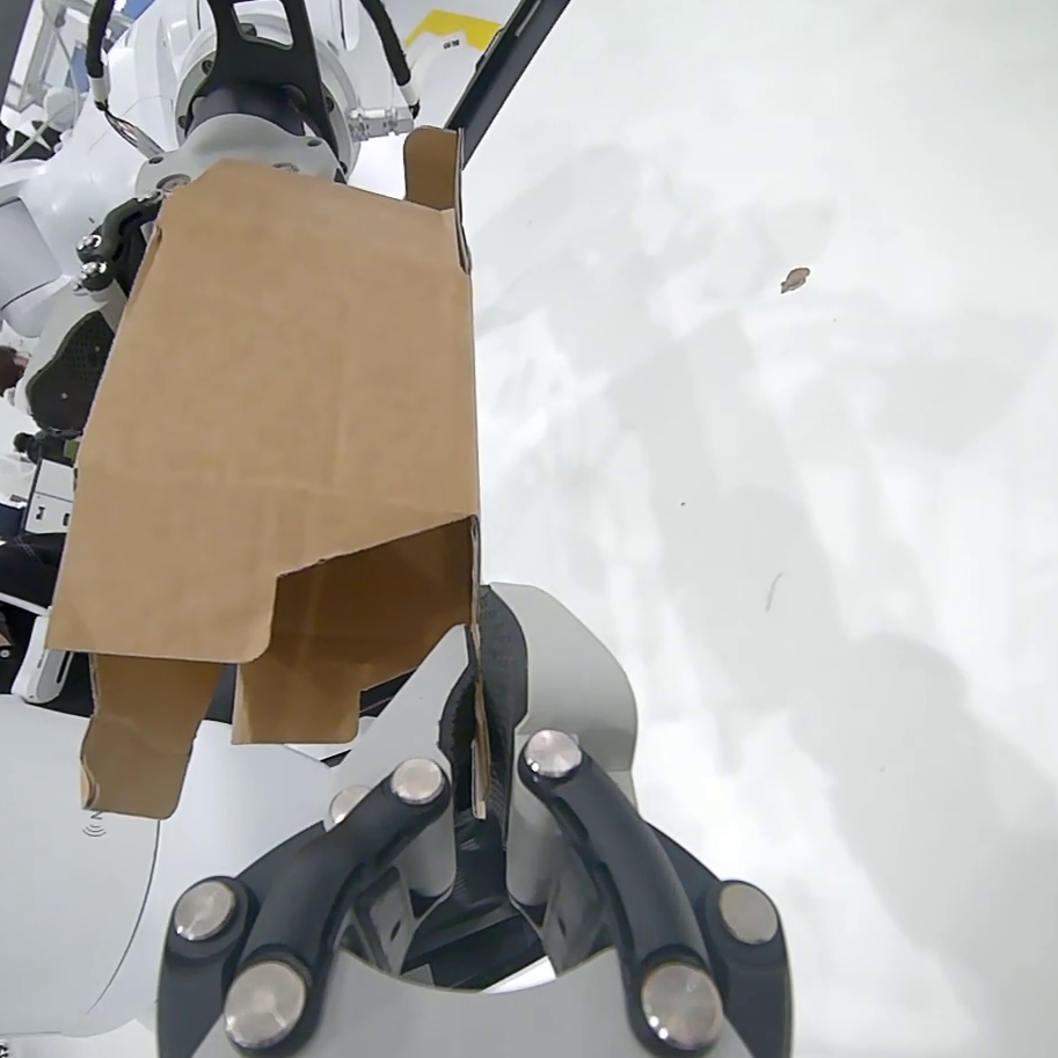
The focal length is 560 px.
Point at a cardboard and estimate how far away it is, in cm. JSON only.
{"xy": [276, 506], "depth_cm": 11.2}
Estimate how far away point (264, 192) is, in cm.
14.3
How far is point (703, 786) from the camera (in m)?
0.252
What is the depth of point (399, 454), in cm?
12.0
